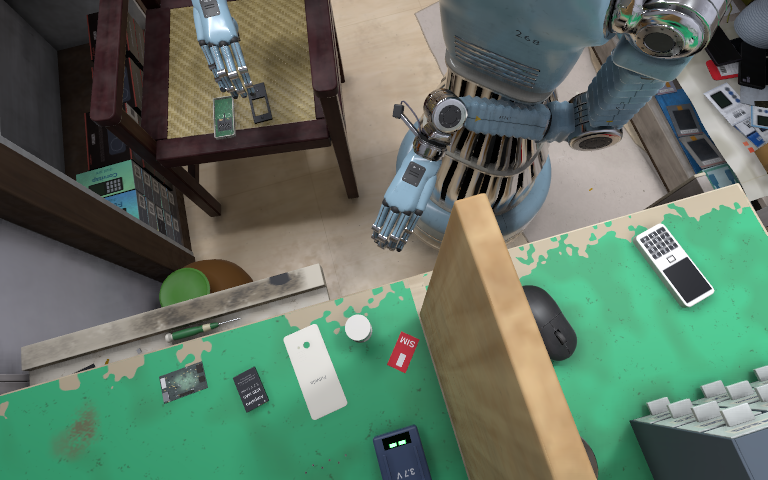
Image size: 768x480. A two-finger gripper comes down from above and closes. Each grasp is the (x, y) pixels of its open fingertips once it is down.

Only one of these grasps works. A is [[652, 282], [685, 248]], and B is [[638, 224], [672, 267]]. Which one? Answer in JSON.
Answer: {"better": "A", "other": "finger_hits_object"}

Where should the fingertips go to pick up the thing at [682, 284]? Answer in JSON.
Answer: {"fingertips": [[649, 277], [690, 254]]}

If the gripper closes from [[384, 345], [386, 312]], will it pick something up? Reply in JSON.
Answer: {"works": false, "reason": "misses"}

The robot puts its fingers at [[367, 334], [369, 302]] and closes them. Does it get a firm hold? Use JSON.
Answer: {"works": false, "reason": "finger_hits_object"}

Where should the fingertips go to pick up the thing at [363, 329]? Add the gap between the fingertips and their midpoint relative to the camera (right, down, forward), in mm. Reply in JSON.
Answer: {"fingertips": [[345, 343], [374, 316]], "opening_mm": 54, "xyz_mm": [-33, 125, 610]}

